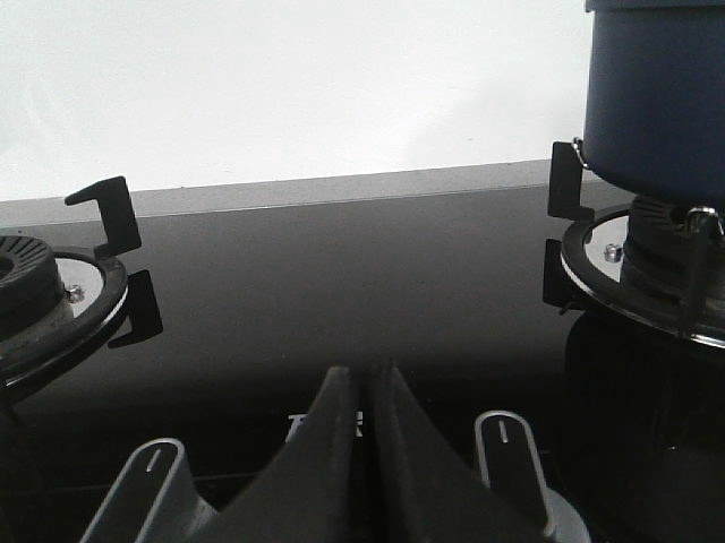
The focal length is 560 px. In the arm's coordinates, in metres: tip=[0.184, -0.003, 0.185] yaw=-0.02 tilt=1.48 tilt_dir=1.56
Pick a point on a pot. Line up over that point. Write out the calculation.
Pot: at (657, 103)
Going straight down, the gripper lands: below the image
Offset right in the image ≈ 0.126 m
Offset up in the image ≈ 0.148 m
Image right, in the arm's axes = (cos(yaw), sin(yaw)) = (cos(-0.02), sin(-0.02)) = (1.000, -0.020)
Image up, in the arm's axes = (-sin(yaw), cos(yaw)) = (0.020, 1.000)
Move = offset right * image right + offset up * image up = 0.126 * (1.000, -0.020) + 0.148 * (0.020, 1.000) = (0.129, 0.145) m
Target = tip + move = (0.184, -0.003) + (0.129, 0.145) = (0.313, 0.142) m
Distance to move = sqrt(0.129^2 + 0.145^2) = 0.194 m
Already lined up (within 0.02 m)? 0.194 >= 0.02, so no
